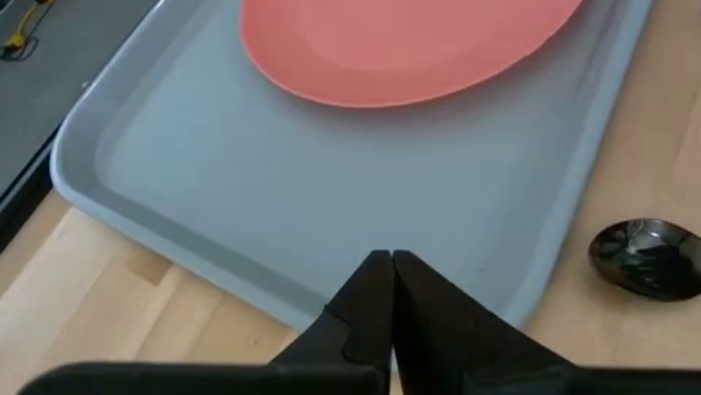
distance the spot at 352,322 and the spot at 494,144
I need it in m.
0.232 metres
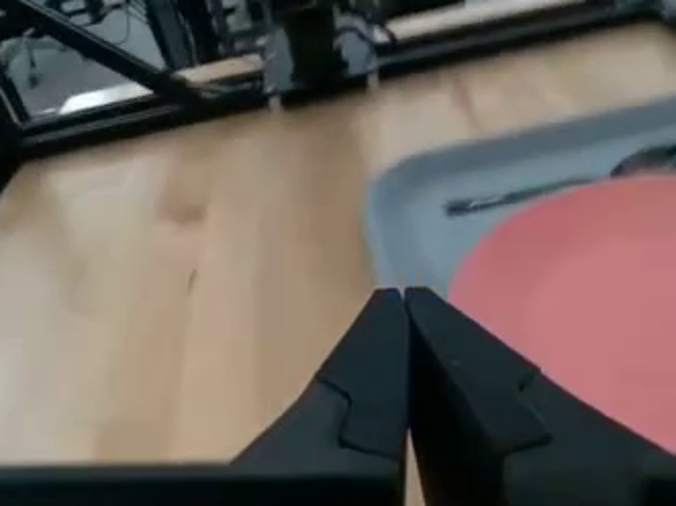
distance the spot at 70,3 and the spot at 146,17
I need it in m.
0.217 metres
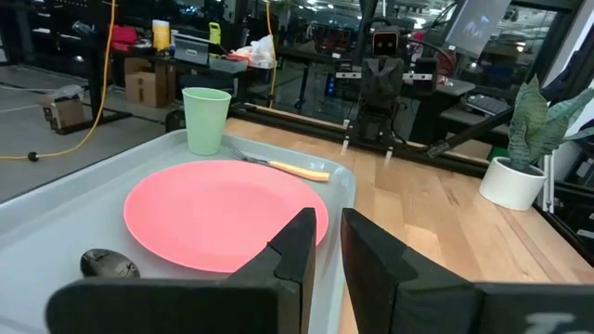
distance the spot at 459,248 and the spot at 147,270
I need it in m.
0.422 metres
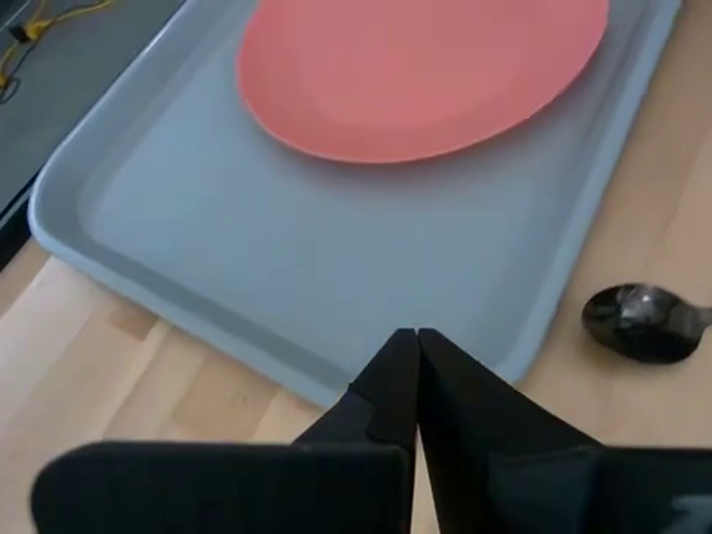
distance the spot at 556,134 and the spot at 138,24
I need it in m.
2.148 metres
